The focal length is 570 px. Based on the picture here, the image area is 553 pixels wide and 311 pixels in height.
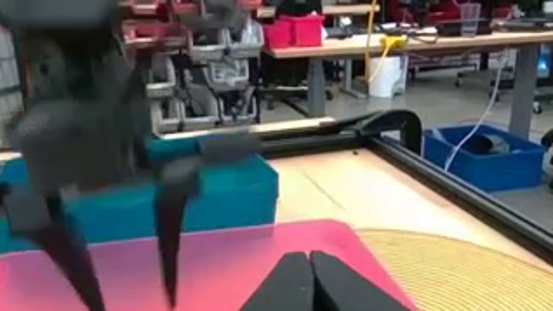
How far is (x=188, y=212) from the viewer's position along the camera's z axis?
18.53 inches

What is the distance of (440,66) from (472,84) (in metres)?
0.254

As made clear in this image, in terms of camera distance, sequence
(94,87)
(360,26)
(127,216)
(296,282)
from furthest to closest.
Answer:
(360,26) → (127,216) → (94,87) → (296,282)

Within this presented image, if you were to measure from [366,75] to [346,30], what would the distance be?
78.0cm

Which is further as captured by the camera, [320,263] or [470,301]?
[470,301]

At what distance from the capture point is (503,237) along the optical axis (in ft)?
1.714

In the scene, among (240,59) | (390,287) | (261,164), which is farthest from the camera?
(240,59)

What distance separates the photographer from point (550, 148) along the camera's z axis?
278.6 cm

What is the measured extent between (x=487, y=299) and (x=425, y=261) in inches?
2.82

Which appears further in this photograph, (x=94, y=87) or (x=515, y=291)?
(x=515, y=291)

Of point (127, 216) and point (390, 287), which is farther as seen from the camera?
point (127, 216)

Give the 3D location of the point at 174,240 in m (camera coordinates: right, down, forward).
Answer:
(-0.059, 0.049, 0.319)

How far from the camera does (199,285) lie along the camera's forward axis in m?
0.396

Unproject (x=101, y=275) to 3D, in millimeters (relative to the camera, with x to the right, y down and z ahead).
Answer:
(-121, 83, 380)

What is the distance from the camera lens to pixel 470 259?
47.7cm

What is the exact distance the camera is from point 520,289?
42.8cm

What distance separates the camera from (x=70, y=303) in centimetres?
37.8

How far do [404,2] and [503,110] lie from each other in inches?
36.66

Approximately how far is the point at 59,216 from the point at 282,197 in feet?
1.170

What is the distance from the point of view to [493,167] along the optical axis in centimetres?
266.4

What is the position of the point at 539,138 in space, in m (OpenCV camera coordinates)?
(1.439, -0.092, 3.130)

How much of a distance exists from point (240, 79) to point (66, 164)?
6.707 ft

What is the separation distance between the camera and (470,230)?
53.8 cm
